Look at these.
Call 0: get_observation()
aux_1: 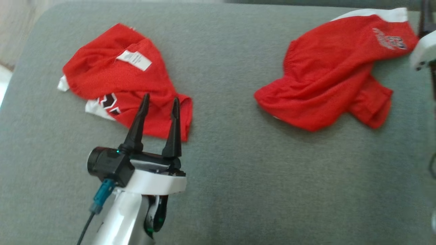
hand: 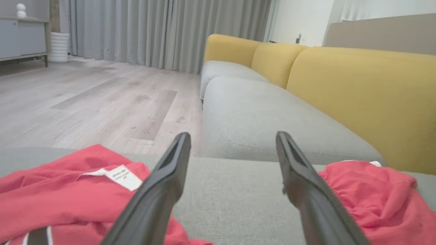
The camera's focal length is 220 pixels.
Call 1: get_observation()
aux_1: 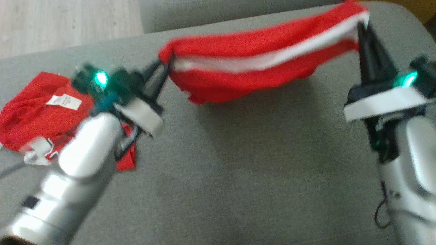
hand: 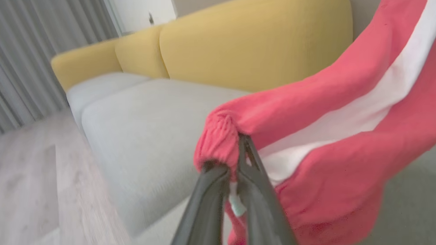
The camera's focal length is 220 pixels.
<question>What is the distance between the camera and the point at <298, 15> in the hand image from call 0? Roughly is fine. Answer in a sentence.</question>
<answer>The range from the camera to the point at <298, 15> in the hand image from call 0 is 224 cm.</answer>
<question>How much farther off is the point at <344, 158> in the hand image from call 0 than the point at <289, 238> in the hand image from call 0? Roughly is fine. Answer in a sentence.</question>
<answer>The depth of the point at <344, 158> in the hand image from call 0 minus the depth of the point at <289, 238> in the hand image from call 0 comes out to 36 cm.</answer>
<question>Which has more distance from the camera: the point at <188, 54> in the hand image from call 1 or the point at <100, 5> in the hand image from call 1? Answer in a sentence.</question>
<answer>Of the point at <100, 5> in the hand image from call 1 and the point at <188, 54> in the hand image from call 1, the one sitting further away is the point at <100, 5> in the hand image from call 1.</answer>
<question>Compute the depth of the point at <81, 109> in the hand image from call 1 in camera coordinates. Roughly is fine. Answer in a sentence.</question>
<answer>The scene depth at the point at <81, 109> in the hand image from call 1 is 138 cm.</answer>
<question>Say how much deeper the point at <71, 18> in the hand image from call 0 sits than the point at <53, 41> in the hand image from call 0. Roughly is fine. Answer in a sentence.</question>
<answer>Seen from the camera, the point at <71, 18> in the hand image from call 0 lies further off than the point at <53, 41> in the hand image from call 0 by about 62 cm.</answer>
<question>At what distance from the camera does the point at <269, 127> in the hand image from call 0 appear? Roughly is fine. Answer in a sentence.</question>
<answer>Relative to the camera, the point at <269, 127> in the hand image from call 0 sits at a depth of 66 cm.</answer>
